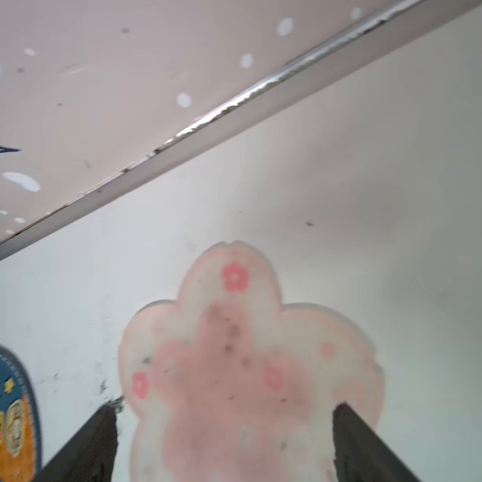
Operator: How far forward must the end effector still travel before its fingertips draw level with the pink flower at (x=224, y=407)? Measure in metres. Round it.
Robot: 0.04
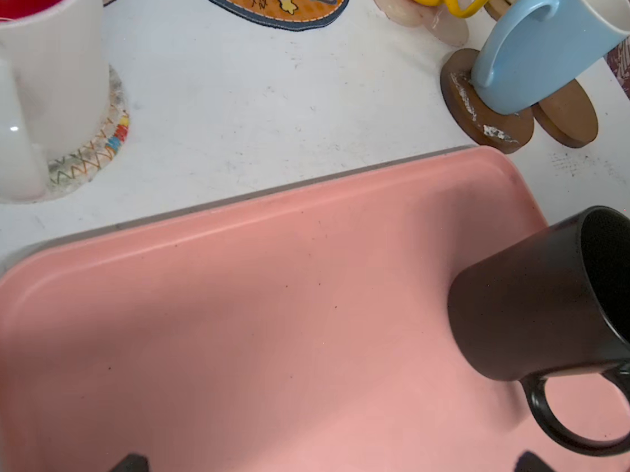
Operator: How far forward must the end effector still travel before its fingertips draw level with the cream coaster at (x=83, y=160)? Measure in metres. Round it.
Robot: 0.13
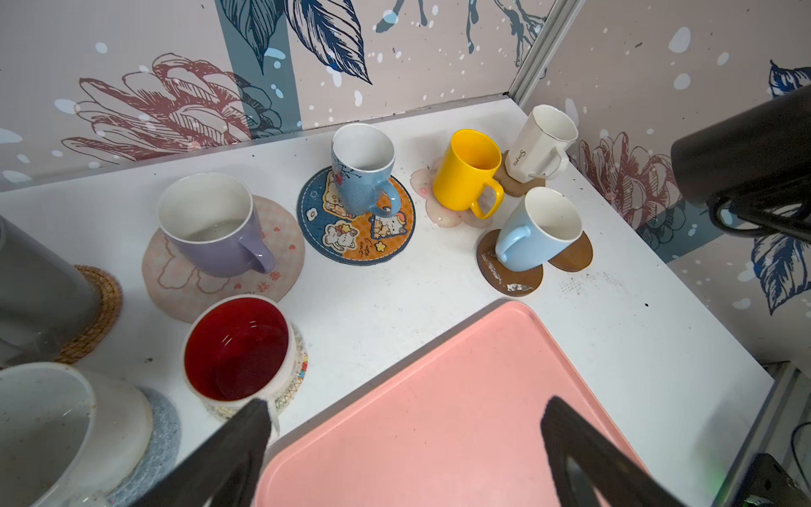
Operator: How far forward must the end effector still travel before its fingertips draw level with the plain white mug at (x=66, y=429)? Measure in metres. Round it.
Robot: 0.09
